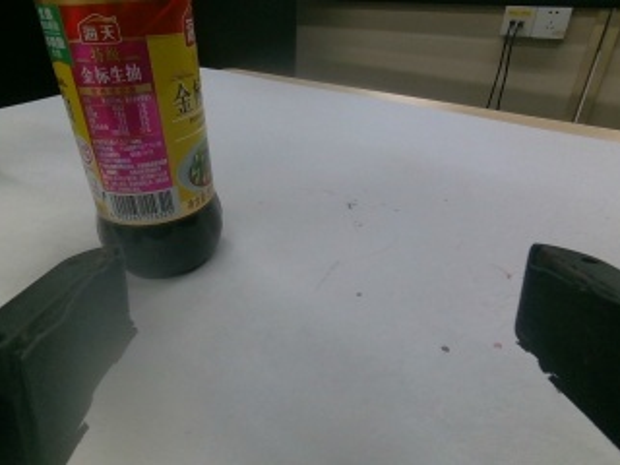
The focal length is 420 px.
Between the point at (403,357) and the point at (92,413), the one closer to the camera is the point at (92,413).
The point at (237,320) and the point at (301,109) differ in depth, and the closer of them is the point at (237,320).
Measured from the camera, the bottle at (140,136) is 0.174 m away.
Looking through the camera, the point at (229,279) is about 0.221 m away.
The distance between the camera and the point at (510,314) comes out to 0.200 m.
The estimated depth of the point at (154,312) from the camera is 0.200 m.
